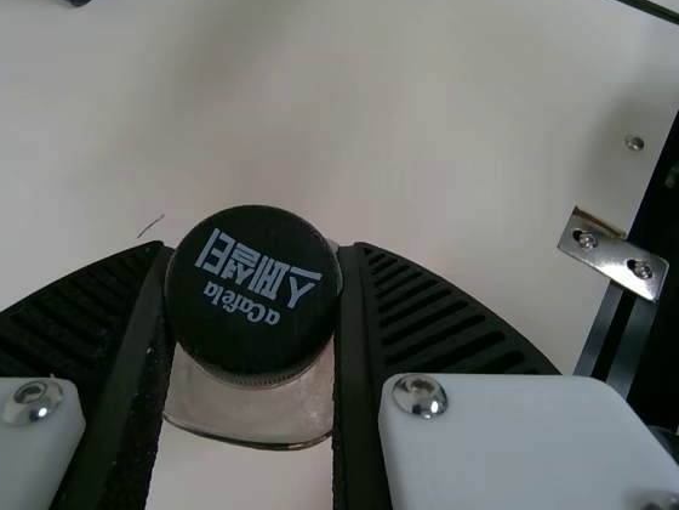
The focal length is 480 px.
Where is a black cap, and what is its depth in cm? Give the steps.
Pixel: (255, 278)
Edge pixels: (236, 381), (266, 206)
Span in pixels = √((266 - 236)² + (381 - 206)²) = 178 px
Physical span ≈ 4.0 cm
Distance from the camera = focal length × physical span / span in pixels = 480 × 4.0 / 178 = 10.8 cm
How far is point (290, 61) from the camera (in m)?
0.384
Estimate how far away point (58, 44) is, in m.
0.384
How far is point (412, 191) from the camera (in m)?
0.340
